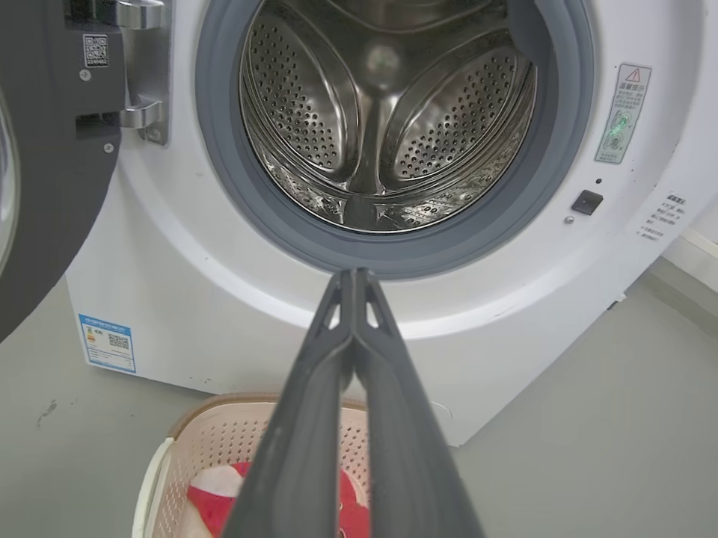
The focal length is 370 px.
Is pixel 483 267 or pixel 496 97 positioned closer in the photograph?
pixel 483 267

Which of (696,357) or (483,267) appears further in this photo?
(696,357)

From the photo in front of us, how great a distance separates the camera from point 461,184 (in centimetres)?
72.1

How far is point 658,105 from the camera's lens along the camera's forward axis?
296 mm

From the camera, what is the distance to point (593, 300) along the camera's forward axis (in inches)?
16.11

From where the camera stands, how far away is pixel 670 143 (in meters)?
0.302

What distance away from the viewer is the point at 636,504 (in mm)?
674

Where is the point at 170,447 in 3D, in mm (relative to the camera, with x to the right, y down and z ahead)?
(-199, 189, 390)

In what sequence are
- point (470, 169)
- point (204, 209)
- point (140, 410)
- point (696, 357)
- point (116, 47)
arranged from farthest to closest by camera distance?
point (696, 357) > point (470, 169) > point (140, 410) > point (204, 209) > point (116, 47)

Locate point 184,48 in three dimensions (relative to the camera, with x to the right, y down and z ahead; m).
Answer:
(-0.144, -0.183, 0.296)

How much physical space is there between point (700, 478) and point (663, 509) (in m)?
0.174

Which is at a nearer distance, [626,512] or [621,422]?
[626,512]

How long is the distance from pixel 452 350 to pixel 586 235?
0.205 metres

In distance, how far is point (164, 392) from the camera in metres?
0.576

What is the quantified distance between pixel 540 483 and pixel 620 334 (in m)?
0.661

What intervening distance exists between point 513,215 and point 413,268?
0.118 metres

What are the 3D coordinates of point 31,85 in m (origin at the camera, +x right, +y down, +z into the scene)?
(-0.204, -0.114, 0.219)

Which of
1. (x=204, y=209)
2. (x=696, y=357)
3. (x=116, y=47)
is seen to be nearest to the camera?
(x=116, y=47)

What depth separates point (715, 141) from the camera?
294mm

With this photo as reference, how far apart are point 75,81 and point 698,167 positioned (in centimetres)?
49.6

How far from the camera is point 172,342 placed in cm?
49.9

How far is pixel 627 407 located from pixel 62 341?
1.166 meters

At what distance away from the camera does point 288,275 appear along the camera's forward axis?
439 mm
